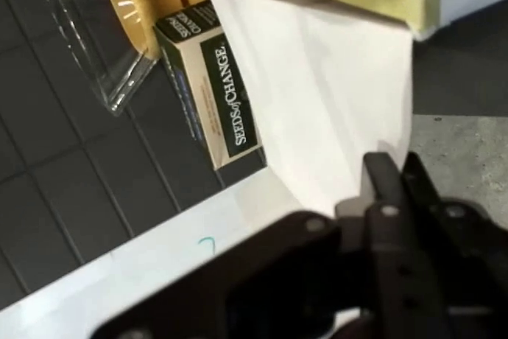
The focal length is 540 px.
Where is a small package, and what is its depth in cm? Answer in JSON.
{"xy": [194, 44], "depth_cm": 30.0}
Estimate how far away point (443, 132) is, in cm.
84.2
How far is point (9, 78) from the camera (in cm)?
45.7
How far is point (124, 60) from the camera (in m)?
0.445
